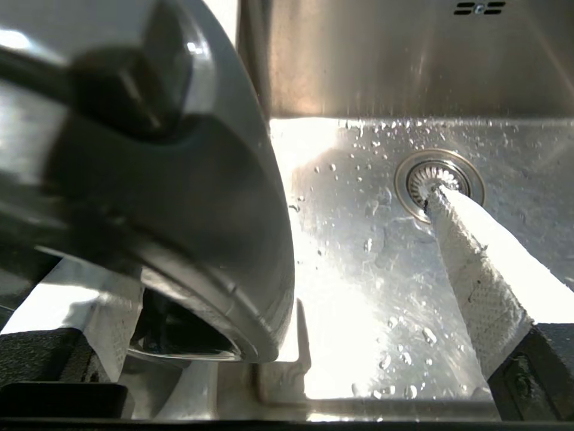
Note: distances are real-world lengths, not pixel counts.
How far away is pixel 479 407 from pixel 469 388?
20 millimetres

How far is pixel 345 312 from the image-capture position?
468 millimetres

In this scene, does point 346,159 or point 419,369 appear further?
point 346,159

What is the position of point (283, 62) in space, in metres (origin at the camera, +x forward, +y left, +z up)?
(0.477, 0.005, 0.187)

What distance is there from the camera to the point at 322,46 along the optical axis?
45.6cm

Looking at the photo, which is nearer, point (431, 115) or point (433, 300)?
point (433, 300)

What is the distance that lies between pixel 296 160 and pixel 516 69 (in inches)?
11.33

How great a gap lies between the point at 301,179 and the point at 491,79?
0.877 ft

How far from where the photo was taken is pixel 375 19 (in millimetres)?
415

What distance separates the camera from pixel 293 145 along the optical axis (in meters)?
0.553

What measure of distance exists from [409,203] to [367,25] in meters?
0.227

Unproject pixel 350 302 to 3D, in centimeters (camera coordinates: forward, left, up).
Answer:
(47.2, -7.5, -10.5)

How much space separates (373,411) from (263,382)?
0.405ft

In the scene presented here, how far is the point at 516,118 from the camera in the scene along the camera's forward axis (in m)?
0.566

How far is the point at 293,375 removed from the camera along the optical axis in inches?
17.28

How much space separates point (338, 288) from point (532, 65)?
0.353 meters

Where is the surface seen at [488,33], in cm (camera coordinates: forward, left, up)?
(44.1, -21.9, 20.0)

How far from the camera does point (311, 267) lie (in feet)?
1.607

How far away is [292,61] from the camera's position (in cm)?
47.7

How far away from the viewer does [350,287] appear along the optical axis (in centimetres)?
48.0

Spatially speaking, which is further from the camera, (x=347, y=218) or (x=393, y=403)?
(x=347, y=218)
